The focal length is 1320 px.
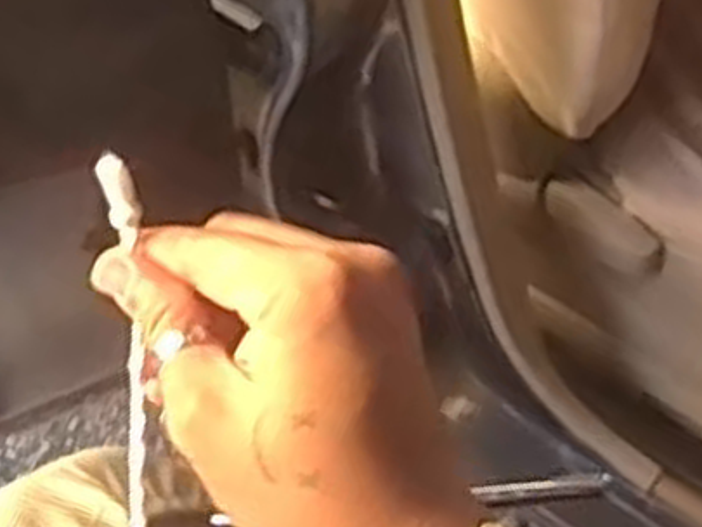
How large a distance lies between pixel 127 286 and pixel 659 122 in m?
0.692

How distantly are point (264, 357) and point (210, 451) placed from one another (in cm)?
3.1

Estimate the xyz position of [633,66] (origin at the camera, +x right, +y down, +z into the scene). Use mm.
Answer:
(195, -135, 909)

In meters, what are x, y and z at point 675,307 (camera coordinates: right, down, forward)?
(0.259, 0.035, 1.048)

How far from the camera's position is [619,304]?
1079mm

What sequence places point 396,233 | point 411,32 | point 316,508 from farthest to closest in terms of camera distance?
point 396,233 → point 411,32 → point 316,508

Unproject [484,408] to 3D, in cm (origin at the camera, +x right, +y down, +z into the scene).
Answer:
(10.7, 11.6, 105.0)

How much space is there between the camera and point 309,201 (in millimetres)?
895

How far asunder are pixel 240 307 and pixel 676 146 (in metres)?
0.690

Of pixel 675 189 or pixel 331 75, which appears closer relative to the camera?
pixel 331 75

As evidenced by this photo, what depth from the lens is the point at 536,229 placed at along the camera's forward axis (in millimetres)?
1081

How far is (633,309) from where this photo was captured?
1.073 metres

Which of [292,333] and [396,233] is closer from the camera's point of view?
[292,333]

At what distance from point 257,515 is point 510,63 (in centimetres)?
64.0

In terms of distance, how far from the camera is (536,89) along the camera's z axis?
3.144 ft

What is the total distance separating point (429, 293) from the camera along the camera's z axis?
1004 millimetres

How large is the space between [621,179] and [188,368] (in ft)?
2.304

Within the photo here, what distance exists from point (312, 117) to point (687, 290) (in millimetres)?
359

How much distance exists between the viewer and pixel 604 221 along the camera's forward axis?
104.6 centimetres

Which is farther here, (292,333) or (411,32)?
(411,32)

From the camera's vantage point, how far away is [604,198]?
1.042m

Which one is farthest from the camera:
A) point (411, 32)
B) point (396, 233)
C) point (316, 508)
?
point (396, 233)

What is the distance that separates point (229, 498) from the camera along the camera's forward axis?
37.8 centimetres
